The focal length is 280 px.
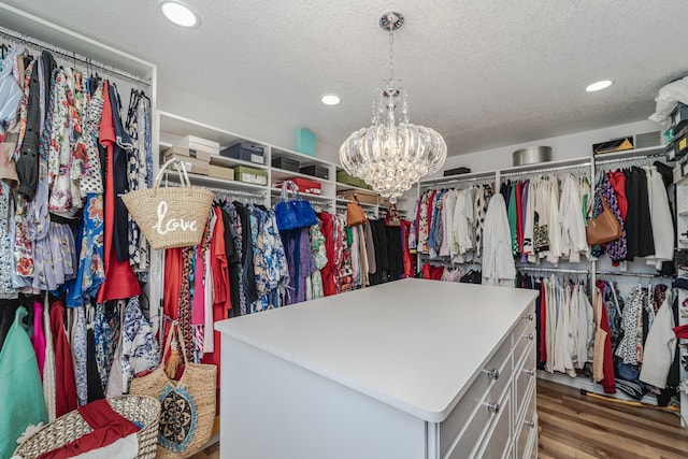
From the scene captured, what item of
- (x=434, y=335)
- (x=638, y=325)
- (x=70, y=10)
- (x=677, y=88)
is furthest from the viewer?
(x=638, y=325)

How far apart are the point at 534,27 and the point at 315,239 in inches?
77.8

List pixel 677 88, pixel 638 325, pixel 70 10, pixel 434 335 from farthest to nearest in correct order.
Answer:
pixel 638 325
pixel 677 88
pixel 70 10
pixel 434 335

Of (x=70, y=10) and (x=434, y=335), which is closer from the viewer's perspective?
(x=434, y=335)

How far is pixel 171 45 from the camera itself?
5.11 feet

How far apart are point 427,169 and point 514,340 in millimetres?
905

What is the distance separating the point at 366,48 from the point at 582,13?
3.38ft

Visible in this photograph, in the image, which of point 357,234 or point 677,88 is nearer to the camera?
point 677,88

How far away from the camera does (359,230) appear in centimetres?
298

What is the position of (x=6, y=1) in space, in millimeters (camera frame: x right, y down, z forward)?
(-1548, -1046, 1276)

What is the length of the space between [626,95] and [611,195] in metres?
0.77

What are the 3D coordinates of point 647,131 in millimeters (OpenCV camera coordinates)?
(2725, -878, 2494)

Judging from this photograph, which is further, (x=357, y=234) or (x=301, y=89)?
(x=357, y=234)

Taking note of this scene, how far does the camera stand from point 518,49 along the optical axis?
1574 mm

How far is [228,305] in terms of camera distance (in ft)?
6.05

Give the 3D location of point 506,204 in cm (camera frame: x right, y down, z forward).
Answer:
(167, -25, 285)

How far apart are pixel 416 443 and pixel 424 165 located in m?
1.21

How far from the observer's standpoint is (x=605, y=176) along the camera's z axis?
7.88ft

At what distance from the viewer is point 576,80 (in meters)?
1.87

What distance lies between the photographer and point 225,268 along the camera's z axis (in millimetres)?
1863

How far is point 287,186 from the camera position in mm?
2461

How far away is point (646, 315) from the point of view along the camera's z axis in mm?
2201

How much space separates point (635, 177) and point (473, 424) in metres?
2.68
